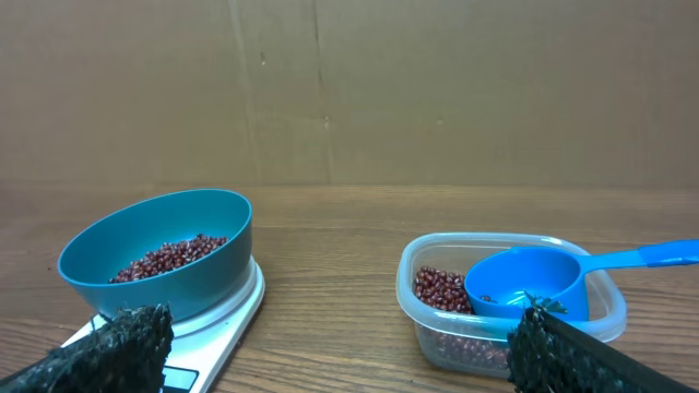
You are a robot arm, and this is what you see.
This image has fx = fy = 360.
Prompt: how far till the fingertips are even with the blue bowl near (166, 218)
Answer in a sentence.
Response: Along the gripper's pointing direction, the blue bowl near (166, 218) lies ahead of the fingertips by 28.3 cm.

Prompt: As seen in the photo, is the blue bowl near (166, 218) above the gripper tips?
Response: Yes.

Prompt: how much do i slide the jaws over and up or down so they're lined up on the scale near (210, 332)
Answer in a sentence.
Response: For the TCP to aim directly at the scale near (210, 332), the required in-plane correction is 12.3 cm left and 17.2 cm down.

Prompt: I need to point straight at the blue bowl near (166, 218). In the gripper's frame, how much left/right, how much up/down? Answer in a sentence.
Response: It's 20.8 cm left and 12.2 cm down in the gripper's frame.

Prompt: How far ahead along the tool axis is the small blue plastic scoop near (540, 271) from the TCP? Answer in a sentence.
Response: The axial distance from the jaws to the small blue plastic scoop near (540, 271) is 17.7 cm.

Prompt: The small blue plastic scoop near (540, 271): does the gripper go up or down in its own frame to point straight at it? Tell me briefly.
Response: It's down.

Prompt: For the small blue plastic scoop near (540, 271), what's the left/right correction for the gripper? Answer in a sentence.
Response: The side-to-side move that centers the gripper on the small blue plastic scoop near (540, 271) is 16.5 cm right.

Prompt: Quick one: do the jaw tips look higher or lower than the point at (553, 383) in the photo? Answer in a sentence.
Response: The jaw tips are higher in the photo.

